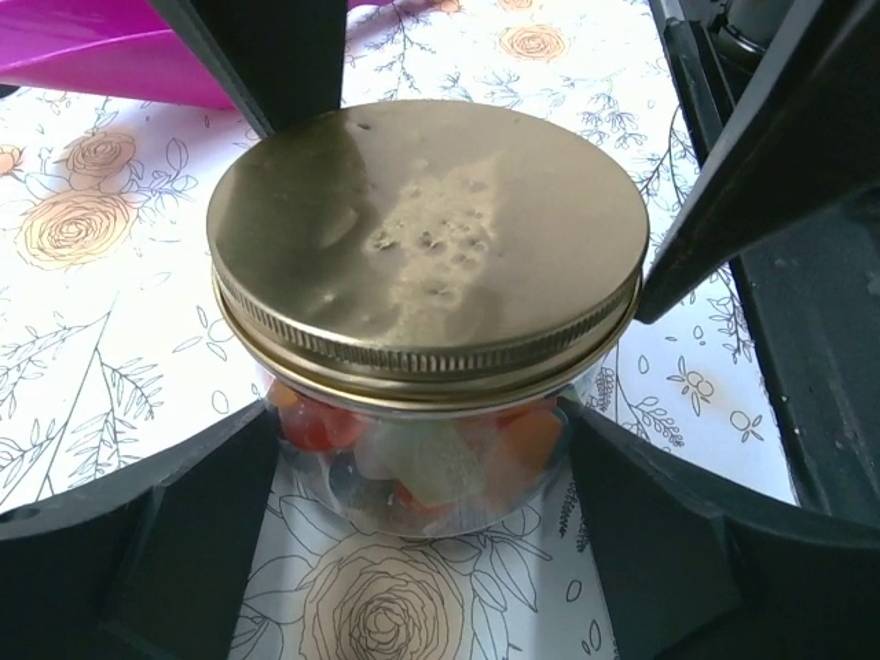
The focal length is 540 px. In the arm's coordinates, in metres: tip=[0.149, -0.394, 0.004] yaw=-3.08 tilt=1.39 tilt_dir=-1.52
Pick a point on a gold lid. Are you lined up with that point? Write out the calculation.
Gold lid: pixel (420, 255)
Where the gripper would land if lowered vertically: (424, 400)
Gap right in the image ≈ -0.001 m
Gap up in the image ≈ -0.006 m, after correcting for the viewing angle (in raw pixels, the point is above the landing spot)
Image right, in the arm's axes = (cos(yaw), sin(yaw)) = (cos(-3.08), sin(-3.08)) = (-0.998, -0.062)
Image up, in the arm's axes = (-sin(yaw), cos(yaw)) = (0.062, -0.998)
Move = gap right × image right + gap up × image up = -0.001 × (-0.998, -0.062) + (-0.006) × (0.062, -0.998) = (0.001, 0.006) m
Target = tip + move = (0.149, -0.394) + (0.001, 0.006) = (0.150, -0.388) m
Distance to move = √(0.001² + 0.006²) = 0.006 m
Lined up (within 0.02 m)? 0.006 < 0.02, so yes
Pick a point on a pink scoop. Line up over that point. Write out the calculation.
Pink scoop: pixel (92, 47)
Where the gripper would land if lowered vertically: (424, 400)
Gap right in the image ≈ -0.109 m
Gap up in the image ≈ 0.108 m
Image right, in the arm's axes = (cos(yaw), sin(yaw)) = (cos(-3.08), sin(-3.08)) = (-0.998, -0.062)
Image up, in the arm's axes = (-sin(yaw), cos(yaw)) = (0.062, -0.998)
Move = gap right × image right + gap up × image up = -0.109 × (-0.998, -0.062) + 0.108 × (0.062, -0.998) = (0.115, -0.101) m
Target = tip + move = (0.149, -0.394) + (0.115, -0.101) = (0.264, -0.495) m
Distance to move = √(0.115² + (-0.101)²) = 0.153 m
Lined up to begin with (within 0.02 m)? 0.153 ≥ 0.02, so no
